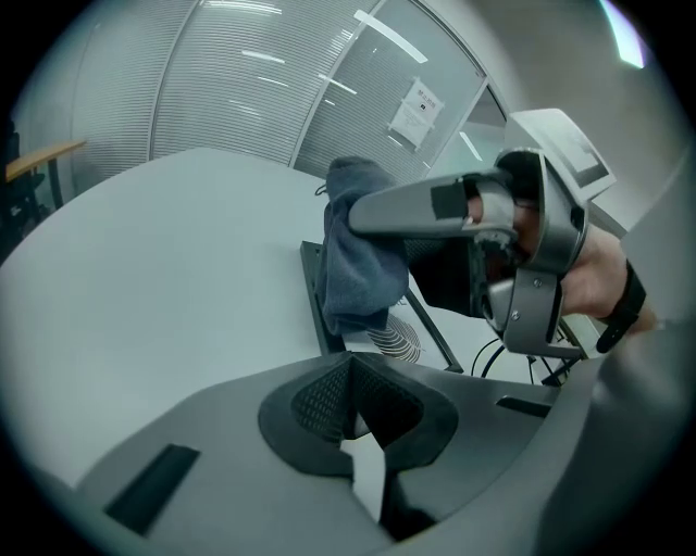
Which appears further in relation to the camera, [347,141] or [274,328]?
[347,141]

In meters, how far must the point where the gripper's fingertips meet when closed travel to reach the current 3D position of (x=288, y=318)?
0.065

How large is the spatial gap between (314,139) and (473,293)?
1.309 m

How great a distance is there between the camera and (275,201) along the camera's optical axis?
288 mm

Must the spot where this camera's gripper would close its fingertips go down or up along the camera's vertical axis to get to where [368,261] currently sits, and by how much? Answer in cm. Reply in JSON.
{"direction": "up", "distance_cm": 6.3}

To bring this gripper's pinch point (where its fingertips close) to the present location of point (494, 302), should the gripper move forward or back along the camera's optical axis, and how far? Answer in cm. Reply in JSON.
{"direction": "back", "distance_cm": 3.2}

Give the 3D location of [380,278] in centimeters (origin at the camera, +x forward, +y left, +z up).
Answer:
(10.6, -1.9, -0.2)

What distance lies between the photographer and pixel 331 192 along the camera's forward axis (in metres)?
0.128

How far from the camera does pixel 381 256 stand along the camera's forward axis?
0.364 ft

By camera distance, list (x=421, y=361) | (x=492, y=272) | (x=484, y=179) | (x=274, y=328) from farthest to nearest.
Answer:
(x=421, y=361), (x=274, y=328), (x=492, y=272), (x=484, y=179)

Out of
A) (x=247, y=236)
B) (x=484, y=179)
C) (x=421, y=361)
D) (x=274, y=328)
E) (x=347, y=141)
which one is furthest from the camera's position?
(x=347, y=141)

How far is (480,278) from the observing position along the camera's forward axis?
10.1 centimetres

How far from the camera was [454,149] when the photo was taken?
54.16 inches

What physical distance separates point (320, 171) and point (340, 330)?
1.310 meters

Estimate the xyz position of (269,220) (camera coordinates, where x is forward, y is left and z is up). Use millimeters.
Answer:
(227, 123, 82)

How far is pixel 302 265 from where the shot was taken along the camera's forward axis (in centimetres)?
18.7

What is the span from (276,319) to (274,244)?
0.350 ft

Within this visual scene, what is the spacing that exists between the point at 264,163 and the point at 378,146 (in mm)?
982

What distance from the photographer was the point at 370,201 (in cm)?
10.4

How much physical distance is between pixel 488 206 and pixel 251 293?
0.181 metres

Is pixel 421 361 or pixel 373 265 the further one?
pixel 421 361

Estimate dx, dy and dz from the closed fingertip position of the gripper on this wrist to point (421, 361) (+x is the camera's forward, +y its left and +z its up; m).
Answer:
(0.039, -0.064, -0.035)

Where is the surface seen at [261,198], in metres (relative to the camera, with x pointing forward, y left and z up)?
(0.275, 0.171, 0.148)

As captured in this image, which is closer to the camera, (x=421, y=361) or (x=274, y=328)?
(x=274, y=328)

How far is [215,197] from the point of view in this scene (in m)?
0.212

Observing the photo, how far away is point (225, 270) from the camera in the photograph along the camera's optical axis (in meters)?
0.131

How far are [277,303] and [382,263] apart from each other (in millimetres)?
94
